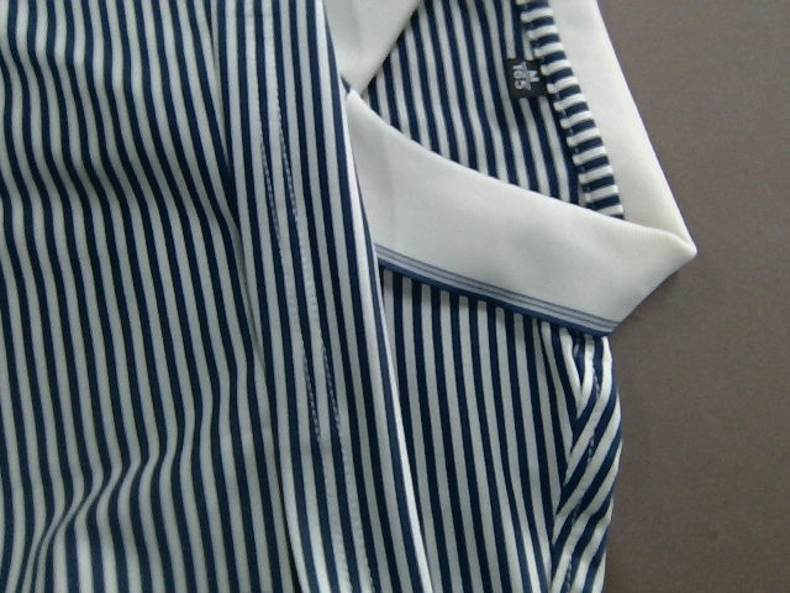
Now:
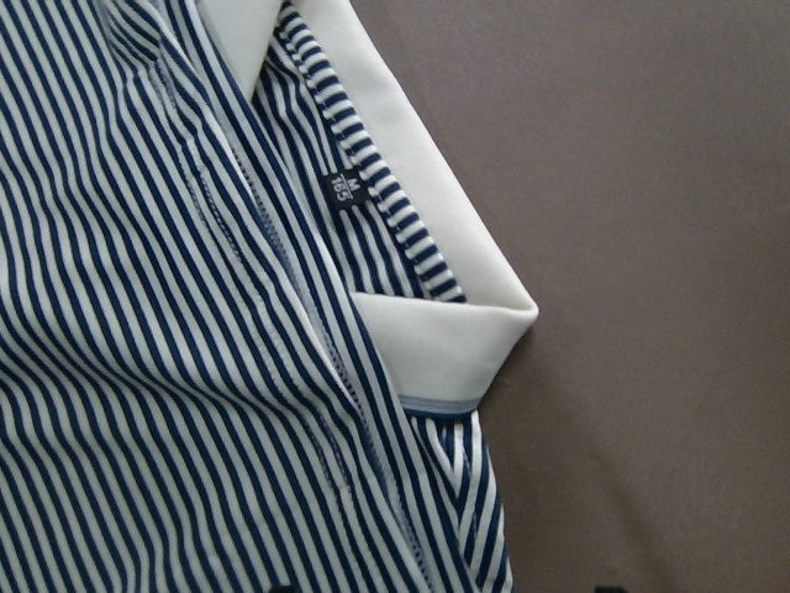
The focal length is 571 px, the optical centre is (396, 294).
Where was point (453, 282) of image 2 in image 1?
[616, 199]
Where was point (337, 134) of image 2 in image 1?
[526, 22]
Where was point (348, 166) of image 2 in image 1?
[529, 57]
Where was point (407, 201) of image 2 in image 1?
[586, 107]
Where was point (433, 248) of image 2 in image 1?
[604, 160]
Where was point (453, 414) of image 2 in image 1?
[594, 330]
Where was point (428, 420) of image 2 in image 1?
[564, 331]
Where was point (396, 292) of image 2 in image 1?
[553, 195]
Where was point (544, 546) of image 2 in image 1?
[650, 493]
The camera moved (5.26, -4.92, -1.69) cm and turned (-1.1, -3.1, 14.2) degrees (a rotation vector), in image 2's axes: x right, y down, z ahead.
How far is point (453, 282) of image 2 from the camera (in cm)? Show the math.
Match in image 1: (616, 199)
Lens distortion: small
With the camera's turn undone = (616, 199) rotated by (1.1, 3.1, -14.2) degrees = (620, 129)
Shift in x = 620 - 453 = 167 px
Pixels from centre = 620 - 396 = 224 px
Depth = (focal length * move right - pixels from centre * move ahead) / shift = (571 * 5.26 - 224 * (-1.69)) / 167 = (3003.46 - (-378.56)) / 167 = 3382.02 / 167 = 20.3 cm
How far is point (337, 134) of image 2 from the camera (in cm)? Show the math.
Match in image 1: (526, 22)
Lens distortion: small
With the camera's turn undone = (526, 22) rotated by (1.1, 3.1, -14.2) degrees = (486, -23)
Shift in y = -23 - 134 = -157 px
Pixels from centre = -23 - 294 = -317 px
Depth = (focal length * move down - pixels from centre * move ahead) / shift = (571 * (-4.92) - (-317) * (-1.69)) / (-157) = (-2809.32 - 535.73) / (-157) = -3345.05 / (-157) = 21.3 cm
